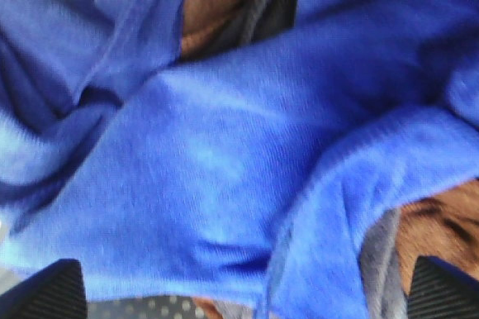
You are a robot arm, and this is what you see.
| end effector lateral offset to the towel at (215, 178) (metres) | 0.015 left |
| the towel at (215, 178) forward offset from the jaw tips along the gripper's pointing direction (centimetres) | 8.3 |
